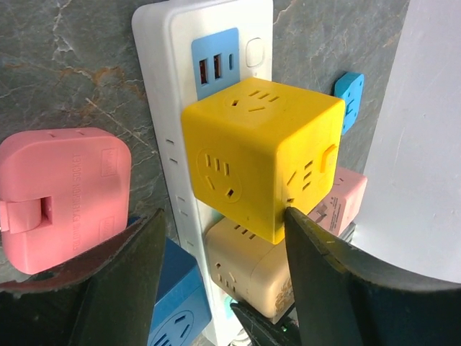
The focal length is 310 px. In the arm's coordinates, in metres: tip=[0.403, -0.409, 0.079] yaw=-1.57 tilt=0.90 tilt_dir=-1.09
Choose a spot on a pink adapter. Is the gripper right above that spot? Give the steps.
Pink adapter: pixel (61, 195)
Going straight down, the gripper lands at: (142, 169)
Gap right in the picture ≈ -0.052 m
Gap up in the picture ≈ 0.014 m (as if seen from straight overhead; perspective puts the point's pixel below the landing spot)
Picture right, in the arm's axes = (cos(yaw), sin(yaw)) = (cos(-1.57), sin(-1.57)) = (0.001, -1.000)
Picture up, in the arm's axes = (-sin(yaw), cos(yaw)) = (1.000, 0.001)
Move = gap right × picture right + gap up × picture up = -0.052 × (0.001, -1.000) + 0.014 × (1.000, 0.001) = (0.014, 0.052) m
New position = tip + move = (0.403, -0.409) + (0.014, 0.052) = (0.417, -0.357) m
Distance to move = √(0.014² + 0.052²) = 0.054 m
Lined up (within 0.02 m)? 0.054 ≥ 0.02, so no
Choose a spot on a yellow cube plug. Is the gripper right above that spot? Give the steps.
Yellow cube plug: pixel (263, 159)
Going straight down, the gripper lands at: (142, 169)
Gap right in the picture ≈ 0.005 m
Gap up in the picture ≈ 0.032 m
Picture right, in the arm's axes = (cos(yaw), sin(yaw)) = (cos(-1.57), sin(-1.57)) = (0.001, -1.000)
Picture up, in the arm's axes = (-sin(yaw), cos(yaw)) = (1.000, 0.001)
Move = gap right × picture right + gap up × picture up = 0.005 × (0.001, -1.000) + 0.032 × (1.000, 0.001) = (0.032, -0.005) m
New position = tip + move = (0.403, -0.409) + (0.032, -0.005) = (0.435, -0.414) m
Distance to move = √(0.032² + (-0.005)²) = 0.032 m
Lined up (within 0.02 m)? 0.032 ≥ 0.02, so no
